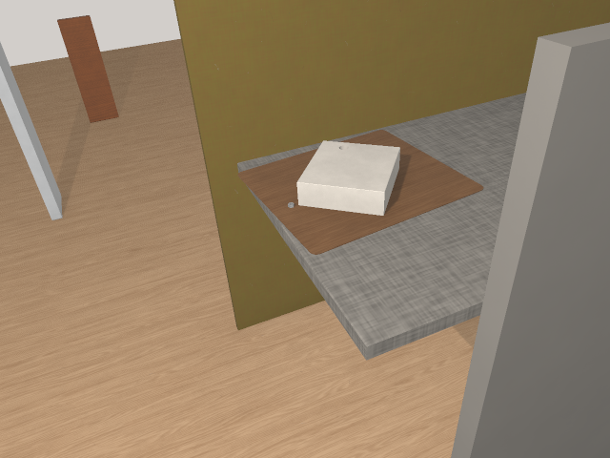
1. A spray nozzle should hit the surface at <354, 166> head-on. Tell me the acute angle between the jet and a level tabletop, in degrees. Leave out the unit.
90
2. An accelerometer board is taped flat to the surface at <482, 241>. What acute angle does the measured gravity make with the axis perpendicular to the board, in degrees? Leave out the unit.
0
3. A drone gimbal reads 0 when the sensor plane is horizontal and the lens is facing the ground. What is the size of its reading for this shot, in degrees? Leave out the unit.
55
